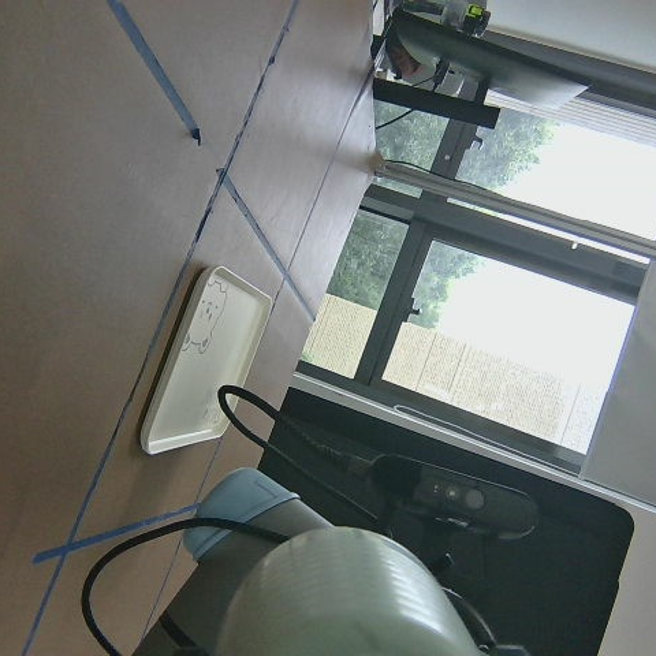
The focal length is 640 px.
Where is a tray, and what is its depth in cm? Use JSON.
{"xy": [224, 320], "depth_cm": 81.2}
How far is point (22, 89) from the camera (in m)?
0.35
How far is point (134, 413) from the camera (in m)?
0.64
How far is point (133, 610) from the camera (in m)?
0.86
